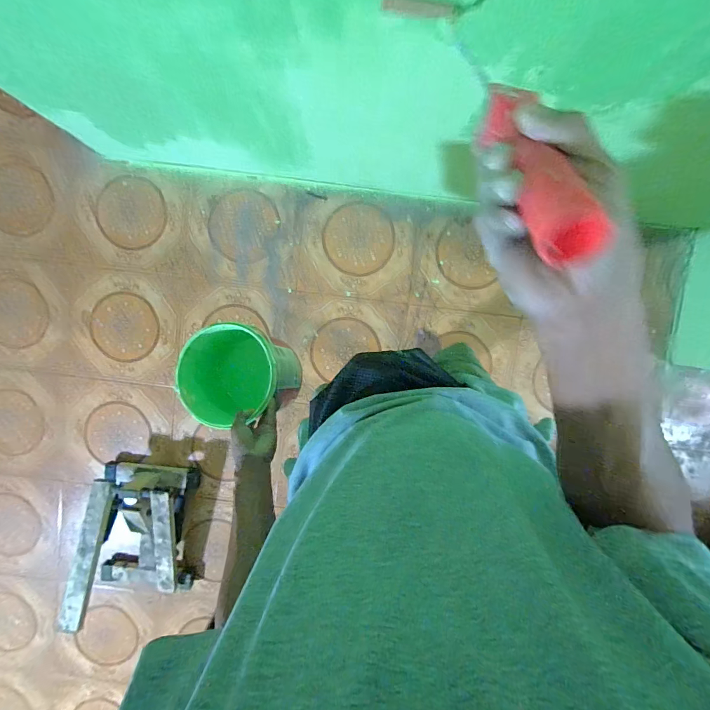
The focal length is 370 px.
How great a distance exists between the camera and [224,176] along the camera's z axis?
124.6cm

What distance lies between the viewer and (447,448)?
0.33 meters

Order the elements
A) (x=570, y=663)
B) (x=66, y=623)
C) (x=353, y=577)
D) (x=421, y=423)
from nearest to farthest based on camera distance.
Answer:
(x=570, y=663) < (x=353, y=577) < (x=421, y=423) < (x=66, y=623)

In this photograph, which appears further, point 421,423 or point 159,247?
point 159,247

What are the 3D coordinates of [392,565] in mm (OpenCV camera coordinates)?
(27, 150, 260)

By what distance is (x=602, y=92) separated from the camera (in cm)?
66.8

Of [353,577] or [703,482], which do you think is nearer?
[353,577]

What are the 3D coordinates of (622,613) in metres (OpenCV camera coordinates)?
(0.149, 0.143, 0.203)

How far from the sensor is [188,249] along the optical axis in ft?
4.28

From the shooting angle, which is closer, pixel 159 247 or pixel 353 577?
pixel 353 577

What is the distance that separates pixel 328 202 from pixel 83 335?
3.271 feet

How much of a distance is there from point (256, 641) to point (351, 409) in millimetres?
229

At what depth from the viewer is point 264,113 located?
35.02 inches

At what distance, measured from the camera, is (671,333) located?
49.56 inches

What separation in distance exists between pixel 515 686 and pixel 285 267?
124.1 cm

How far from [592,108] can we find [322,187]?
31.89 inches

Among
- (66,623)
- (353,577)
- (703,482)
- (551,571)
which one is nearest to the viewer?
(551,571)

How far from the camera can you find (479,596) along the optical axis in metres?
0.23

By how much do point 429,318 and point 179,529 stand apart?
1.22 metres

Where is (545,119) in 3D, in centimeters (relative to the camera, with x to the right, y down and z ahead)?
(9.4, -11.7, 18.1)

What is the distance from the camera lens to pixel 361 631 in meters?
0.22

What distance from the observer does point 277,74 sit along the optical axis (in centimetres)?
74.2

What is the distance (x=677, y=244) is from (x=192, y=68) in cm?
150.1
